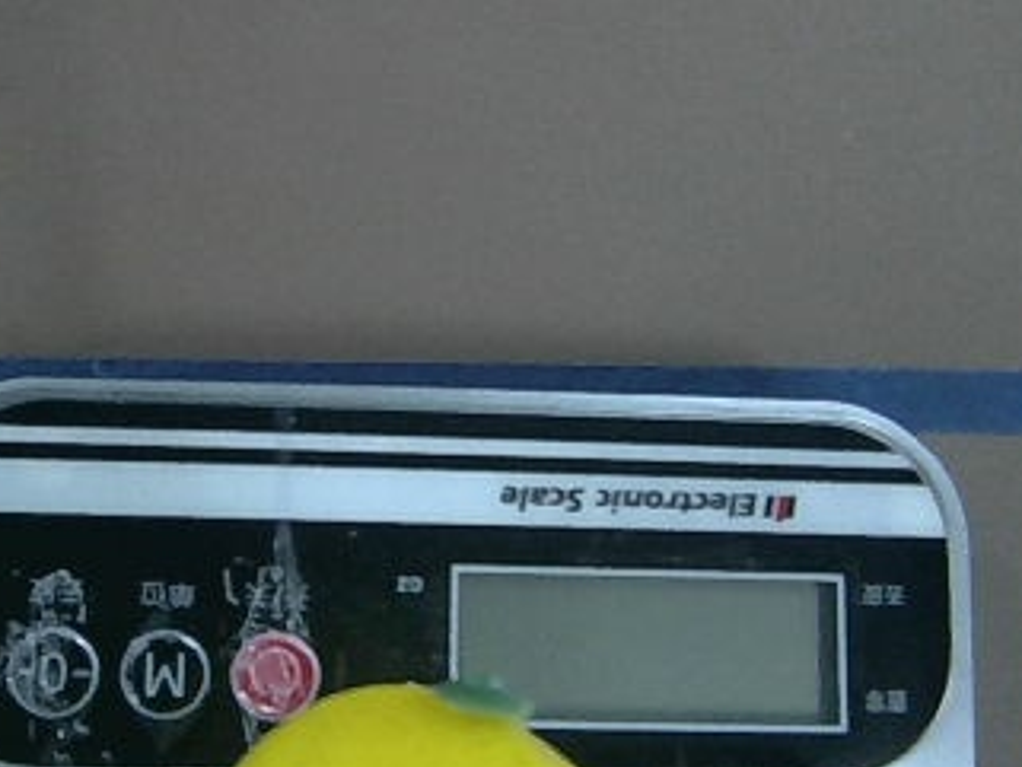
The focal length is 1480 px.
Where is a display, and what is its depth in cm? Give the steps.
Position in the image: (600, 644)
Endpoints: (452, 644), (841, 653)
Apparent span = √((841 − 452)² + (653 − 644)²) = 389 px
Real span ≈ 5.4 cm
Distance = focal length × real span / apparent span = 1480 × 5.4 / 389 = 20.5 cm
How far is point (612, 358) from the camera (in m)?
0.224
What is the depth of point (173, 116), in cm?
22.3
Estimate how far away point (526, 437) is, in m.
0.202
